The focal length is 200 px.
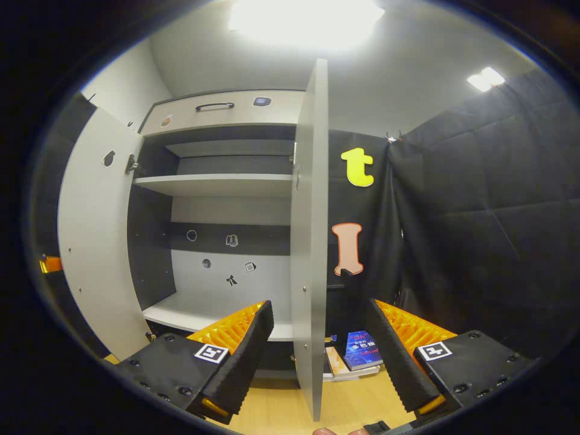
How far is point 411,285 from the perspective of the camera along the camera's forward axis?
2.609 feet

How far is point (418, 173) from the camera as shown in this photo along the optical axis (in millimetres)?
782

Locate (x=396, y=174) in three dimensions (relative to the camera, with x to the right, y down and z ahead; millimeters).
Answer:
(602, -290, 975)

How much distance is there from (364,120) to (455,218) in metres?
0.919

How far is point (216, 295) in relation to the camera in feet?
2.153

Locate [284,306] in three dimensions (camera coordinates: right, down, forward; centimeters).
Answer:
(-3.2, 37.0, 64.9)

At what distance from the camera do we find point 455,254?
54.0 cm

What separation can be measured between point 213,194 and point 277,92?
0.415 metres

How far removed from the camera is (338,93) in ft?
3.453

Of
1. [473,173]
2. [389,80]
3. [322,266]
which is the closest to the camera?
[322,266]

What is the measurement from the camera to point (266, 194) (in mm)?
601

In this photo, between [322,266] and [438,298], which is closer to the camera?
[322,266]

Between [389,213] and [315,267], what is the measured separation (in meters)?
0.969

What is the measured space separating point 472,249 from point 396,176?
2.131 ft

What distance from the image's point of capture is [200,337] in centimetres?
8.4

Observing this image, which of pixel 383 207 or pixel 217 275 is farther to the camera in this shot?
pixel 383 207

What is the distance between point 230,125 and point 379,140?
3.324ft

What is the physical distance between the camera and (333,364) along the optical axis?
500 millimetres

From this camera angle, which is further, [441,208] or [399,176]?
[399,176]

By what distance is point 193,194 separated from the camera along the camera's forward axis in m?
0.617

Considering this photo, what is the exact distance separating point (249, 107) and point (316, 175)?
406mm

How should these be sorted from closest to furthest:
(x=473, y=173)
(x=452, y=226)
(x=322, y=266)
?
(x=322, y=266)
(x=473, y=173)
(x=452, y=226)

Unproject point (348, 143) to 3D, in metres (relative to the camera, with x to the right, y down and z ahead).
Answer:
(0.332, -0.504, 1.043)
